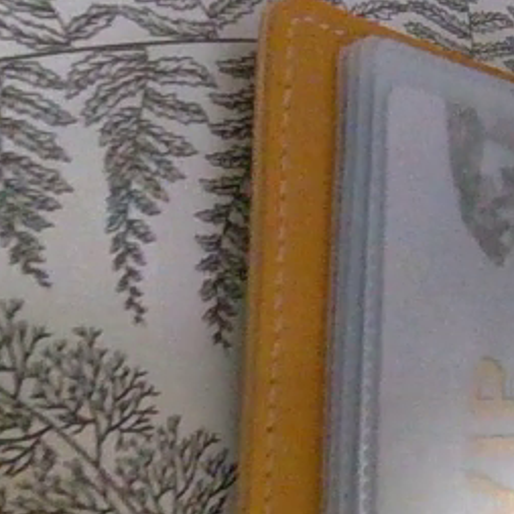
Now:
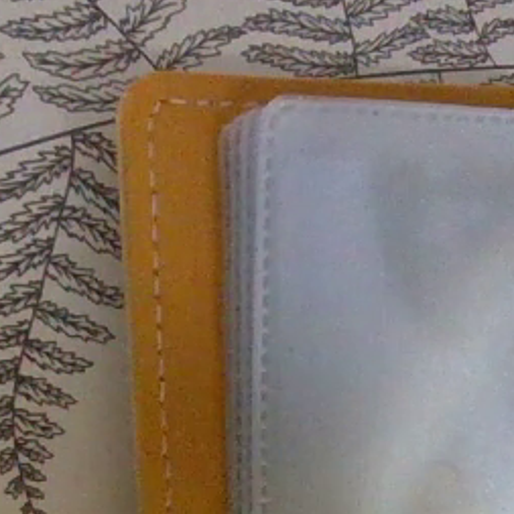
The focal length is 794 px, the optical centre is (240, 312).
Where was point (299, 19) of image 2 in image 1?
[441, 13]
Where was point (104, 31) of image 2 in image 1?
out of view
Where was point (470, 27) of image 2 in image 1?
out of view
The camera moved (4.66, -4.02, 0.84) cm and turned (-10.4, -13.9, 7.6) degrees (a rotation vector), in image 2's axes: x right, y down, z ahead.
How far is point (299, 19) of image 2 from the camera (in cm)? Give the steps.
Match in image 1: (441, 13)
Lens distortion: small
Without the rotation = (441, 13) rotated by (10.4, 13.9, -7.6) degrees = (635, -251)
Shift in x = 635 − 299 = 336 px
Pixels from centre = 635 − 240 = 395 px
Depth = (focal length × move right − pixels from centre × move ahead) / shift = (794 × 4.66 − 395 × 0.84) / 336 = (3700.04 − 331.8) / 336 = 3368.24 / 336 = 10.0 cm
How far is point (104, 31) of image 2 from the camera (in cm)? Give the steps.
Match in image 1: out of view, so can't triangulate
Estimated depth ≈ 9.3 cm
